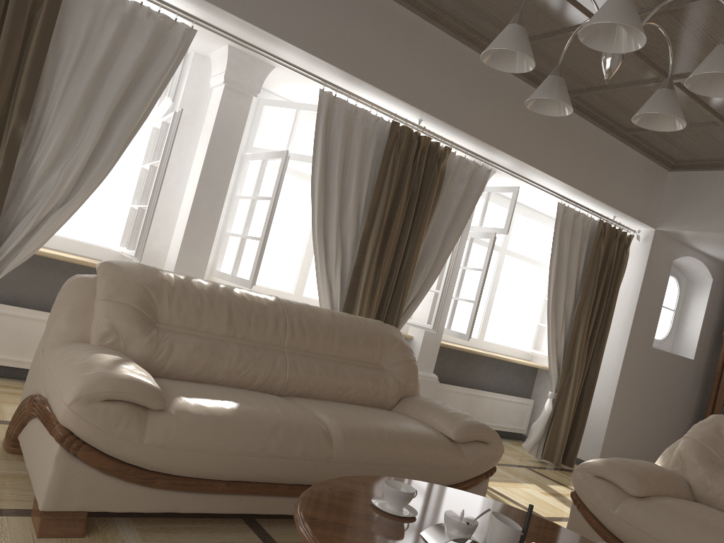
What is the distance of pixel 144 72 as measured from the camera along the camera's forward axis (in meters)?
3.37

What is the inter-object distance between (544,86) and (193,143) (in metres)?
2.75

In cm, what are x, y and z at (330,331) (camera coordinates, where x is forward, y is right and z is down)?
(328, -16, 32)

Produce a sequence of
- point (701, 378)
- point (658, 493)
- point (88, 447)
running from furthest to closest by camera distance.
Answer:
point (701, 378) → point (658, 493) → point (88, 447)

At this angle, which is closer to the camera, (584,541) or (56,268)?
(584,541)

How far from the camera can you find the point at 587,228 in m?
5.53

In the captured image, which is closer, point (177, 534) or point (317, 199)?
point (177, 534)

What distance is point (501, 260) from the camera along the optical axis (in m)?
6.16

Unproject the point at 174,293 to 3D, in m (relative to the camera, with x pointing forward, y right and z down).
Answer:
(2.83, -0.84, 0.10)

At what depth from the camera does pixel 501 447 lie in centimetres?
316

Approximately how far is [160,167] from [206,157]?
1.30 ft

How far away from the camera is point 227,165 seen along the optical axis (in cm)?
400

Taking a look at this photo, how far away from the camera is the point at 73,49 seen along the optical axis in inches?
123

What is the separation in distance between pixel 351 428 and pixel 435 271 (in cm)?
211

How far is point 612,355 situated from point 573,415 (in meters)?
0.70

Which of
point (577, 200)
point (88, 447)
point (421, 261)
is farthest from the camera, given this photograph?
point (577, 200)

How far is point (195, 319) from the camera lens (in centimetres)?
284

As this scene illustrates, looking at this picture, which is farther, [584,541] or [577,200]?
[577,200]

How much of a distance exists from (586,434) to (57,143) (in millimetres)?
5033

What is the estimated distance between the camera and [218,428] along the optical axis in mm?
2297

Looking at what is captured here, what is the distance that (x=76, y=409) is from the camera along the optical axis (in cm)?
201

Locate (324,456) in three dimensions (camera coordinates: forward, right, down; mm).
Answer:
(2545, -151, 751)

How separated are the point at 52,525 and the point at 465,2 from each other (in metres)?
3.45
